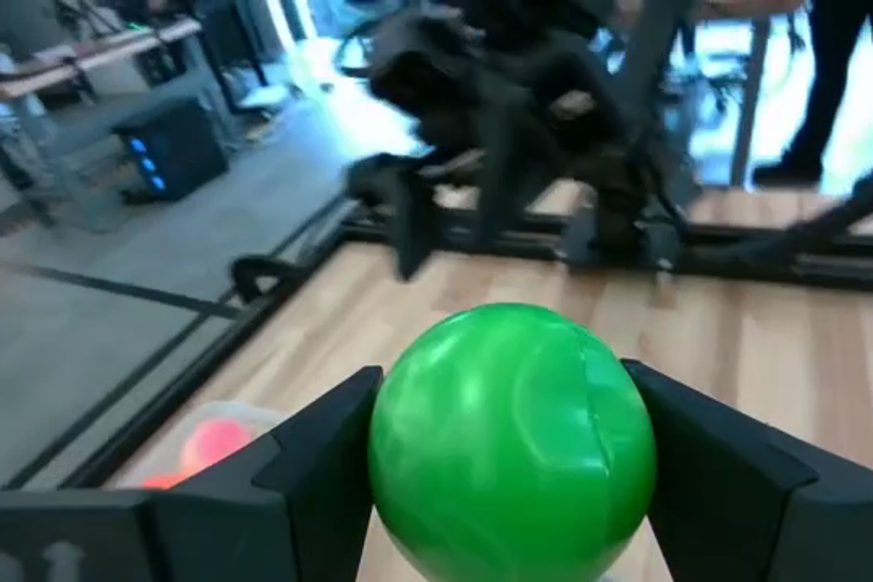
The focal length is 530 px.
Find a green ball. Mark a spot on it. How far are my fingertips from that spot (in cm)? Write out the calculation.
Where the fingertips would meet: pixel (498, 387), depth ≈ 11.0 cm
Green ball: pixel (514, 451), depth ≈ 6.9 cm
Forward = object depth − fingertip depth = 6.9 − 11.0 = -4.1 cm
Right of the fingertips ≈ -0.1 cm
Down from the fingertips ≈ 0.2 cm
Straight-line distance = √(forward² + right² + down²) = √((-4.1)² + (-0.1)² + 0.2²) = 4.1 cm
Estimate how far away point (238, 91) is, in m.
4.205
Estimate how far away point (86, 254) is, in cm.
293.2
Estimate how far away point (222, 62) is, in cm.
417.8
